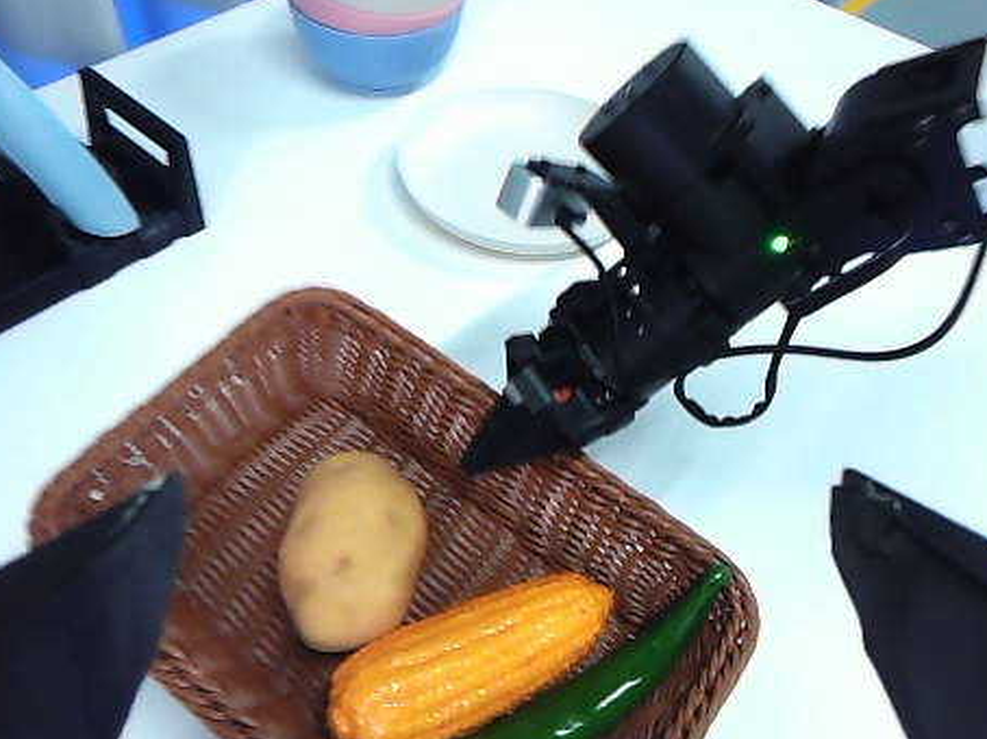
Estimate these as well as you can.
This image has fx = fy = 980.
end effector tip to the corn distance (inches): 13
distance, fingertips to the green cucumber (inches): 13
